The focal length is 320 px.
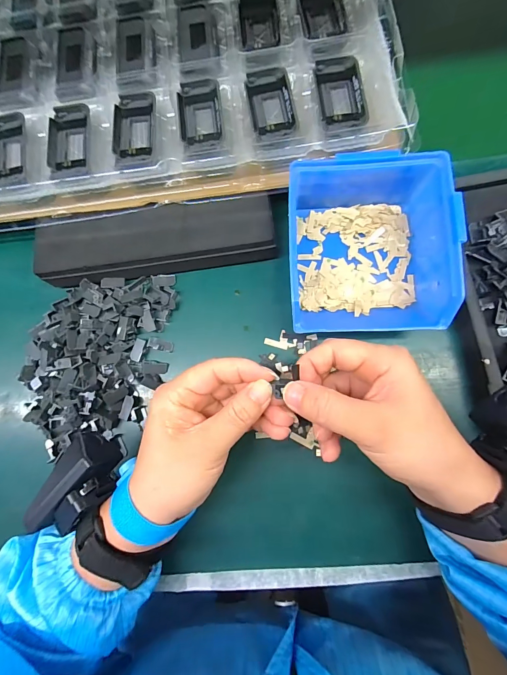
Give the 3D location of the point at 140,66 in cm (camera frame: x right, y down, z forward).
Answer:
(-10.3, -24.7, 29.5)

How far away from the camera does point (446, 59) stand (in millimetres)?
517

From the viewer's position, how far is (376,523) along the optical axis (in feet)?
0.870

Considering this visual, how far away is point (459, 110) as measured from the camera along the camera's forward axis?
0.497 meters

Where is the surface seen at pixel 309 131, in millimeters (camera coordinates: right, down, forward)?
(46, -168, 265)

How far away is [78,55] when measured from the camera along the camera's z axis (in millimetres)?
301

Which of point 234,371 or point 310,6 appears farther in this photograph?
point 310,6

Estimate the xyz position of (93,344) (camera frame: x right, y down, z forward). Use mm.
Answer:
(-145, 6, 294)

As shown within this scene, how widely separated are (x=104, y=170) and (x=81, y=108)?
0.233ft

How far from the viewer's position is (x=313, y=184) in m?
0.281

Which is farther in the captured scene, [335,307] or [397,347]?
[335,307]

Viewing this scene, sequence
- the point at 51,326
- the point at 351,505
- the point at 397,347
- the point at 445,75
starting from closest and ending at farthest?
1. the point at 397,347
2. the point at 351,505
3. the point at 51,326
4. the point at 445,75

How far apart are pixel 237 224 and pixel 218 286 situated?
6.0 cm

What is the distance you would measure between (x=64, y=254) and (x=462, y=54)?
652 millimetres

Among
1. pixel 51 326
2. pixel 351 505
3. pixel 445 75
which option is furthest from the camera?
pixel 445 75

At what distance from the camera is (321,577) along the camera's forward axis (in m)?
0.263

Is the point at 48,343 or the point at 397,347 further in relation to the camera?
the point at 48,343

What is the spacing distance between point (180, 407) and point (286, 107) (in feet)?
0.855

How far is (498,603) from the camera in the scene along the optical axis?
193 mm

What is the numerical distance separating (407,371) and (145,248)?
9.32 inches

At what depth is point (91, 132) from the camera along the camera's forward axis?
0.285 m

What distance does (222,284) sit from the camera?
0.313 meters
